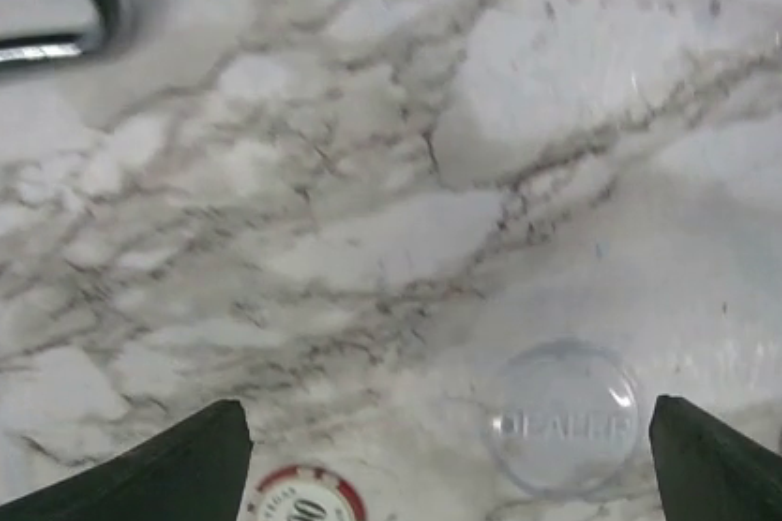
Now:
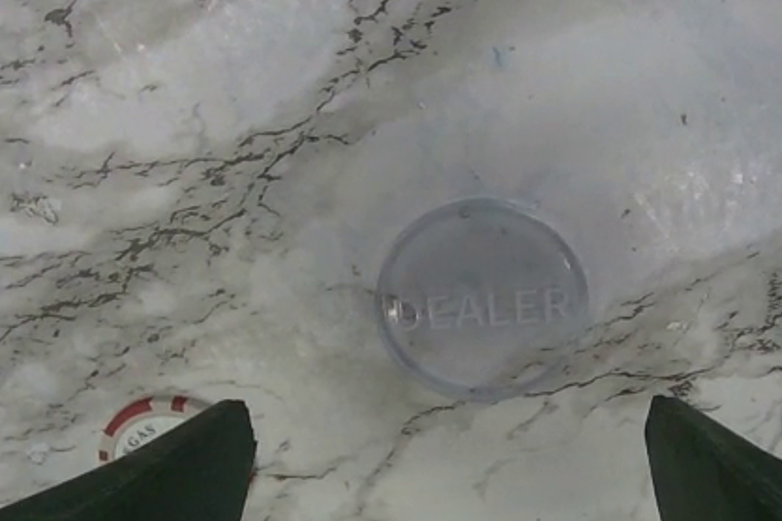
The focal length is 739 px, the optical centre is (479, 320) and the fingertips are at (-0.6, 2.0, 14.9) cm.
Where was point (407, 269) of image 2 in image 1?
[512, 392]
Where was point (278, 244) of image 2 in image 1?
[419, 362]
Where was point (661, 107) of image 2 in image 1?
[709, 298]
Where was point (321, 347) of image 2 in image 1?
[436, 443]
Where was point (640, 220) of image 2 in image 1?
[687, 376]
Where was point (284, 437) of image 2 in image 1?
[392, 511]
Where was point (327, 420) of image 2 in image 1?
[429, 502]
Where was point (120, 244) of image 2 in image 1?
[304, 348]
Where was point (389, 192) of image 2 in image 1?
[507, 335]
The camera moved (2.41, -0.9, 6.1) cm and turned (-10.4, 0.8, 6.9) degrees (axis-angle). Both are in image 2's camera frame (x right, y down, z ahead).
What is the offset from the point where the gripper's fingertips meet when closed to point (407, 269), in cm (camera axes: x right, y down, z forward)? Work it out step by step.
Match in image 1: (512, 392)
Lens distortion: small
Corrected for the turn = (512, 392) rotated by (10.4, -0.8, -6.9) degrees = (502, 254)
Parallax in x = 502 - 407 = 95 px
Pixels from centre = 502 - 479 = 23 px
Depth = (focal length × move right - pixels from centre × move ahead) / parallax = (739 × 2.41 - 23 × 6.1) / 95 = (1780.99 - 140.3) / 95 = 1640.69 / 95 = 17.3 cm
Right of the camera = (x - centre x) × depth / focal length = (407 - 479) × 17.3 / 739 = -1.7 cm
Down from the camera = (y - centre y) × depth / focal length = (269 - 320) × 17.3 / 739 = -1.2 cm
From the fingertips = (right, down, depth) - fingertips = (-1.7, -1.2, 17.3) - (-0.6, 2.0, 14.9) = (-1.1, -3.2, 2.4) cm
Between the fingers? no
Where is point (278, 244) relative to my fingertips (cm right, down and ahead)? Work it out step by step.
Match in image 1: (419, 362)
Lens distortion: small
Corrected for the turn = (419, 362) rotated by (10.4, -0.8, -6.9) degrees = (406, 235)
Parallax in x = 406 - 278 = 128 px
Pixels from centre = 406 - 479 = -73 px
Depth = (focal length × move right - pixels from centre × move ahead) / parallax = (739 × 2.41 - (-73) × 6.1) / 128 = (1780.99 - (-445.3)) / 128 = 2226.29 / 128 = 17.4 cm
Right of the camera = (x - centre x) × depth / focal length = (278 - 479) × 17.4 / 739 = -4.7 cm
Down from the camera = (y - centre y) × depth / focal length = (244 - 320) × 17.4 / 739 = -1.8 cm
From the fingertips = (right, down, depth) - fingertips = (-4.7, -1.8, 17.4) - (-0.6, 2.0, 14.9) = (-4.1, -3.8, 2.5) cm
Between the fingers? no
